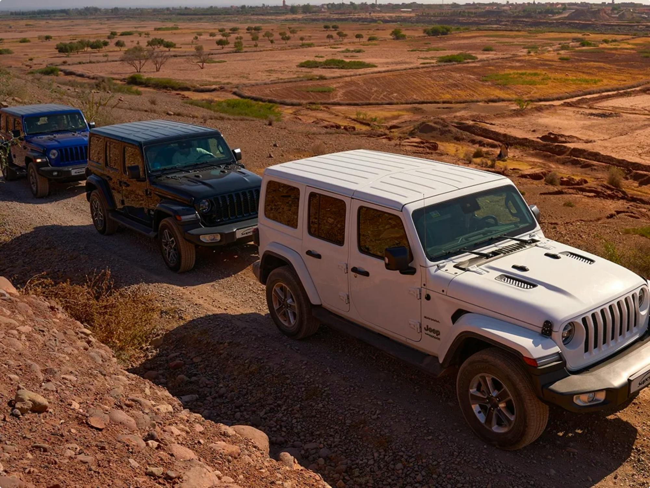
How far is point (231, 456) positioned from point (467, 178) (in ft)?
11.8

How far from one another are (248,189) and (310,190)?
3.41m

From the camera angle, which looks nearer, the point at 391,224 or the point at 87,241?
the point at 391,224

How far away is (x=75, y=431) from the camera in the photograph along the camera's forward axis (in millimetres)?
4836

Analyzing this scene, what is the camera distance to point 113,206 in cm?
1199

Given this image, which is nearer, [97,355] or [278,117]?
[97,355]

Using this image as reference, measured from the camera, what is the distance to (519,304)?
5301 millimetres

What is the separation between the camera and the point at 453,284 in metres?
5.70

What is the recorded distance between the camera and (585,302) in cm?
534

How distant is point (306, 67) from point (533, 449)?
188ft

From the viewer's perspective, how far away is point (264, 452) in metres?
5.62

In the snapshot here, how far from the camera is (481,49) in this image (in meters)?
77.6

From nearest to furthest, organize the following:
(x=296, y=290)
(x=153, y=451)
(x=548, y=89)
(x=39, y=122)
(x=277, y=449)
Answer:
(x=153, y=451) → (x=277, y=449) → (x=296, y=290) → (x=39, y=122) → (x=548, y=89)

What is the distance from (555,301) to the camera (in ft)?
17.4

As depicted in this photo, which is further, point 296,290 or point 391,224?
point 296,290

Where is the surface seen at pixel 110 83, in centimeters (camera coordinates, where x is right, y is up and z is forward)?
(-1323, 988, 4038)

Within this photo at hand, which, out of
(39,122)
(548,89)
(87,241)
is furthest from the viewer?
(548,89)

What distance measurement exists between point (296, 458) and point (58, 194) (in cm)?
1227

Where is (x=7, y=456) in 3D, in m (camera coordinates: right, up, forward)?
(-2.08, -1.39, 4.28)

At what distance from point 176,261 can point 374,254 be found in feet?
16.0

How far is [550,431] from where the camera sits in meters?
5.80

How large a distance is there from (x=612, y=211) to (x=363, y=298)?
10.8 m

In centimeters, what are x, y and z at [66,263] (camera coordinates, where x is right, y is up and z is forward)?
(-430, -33, 1089)
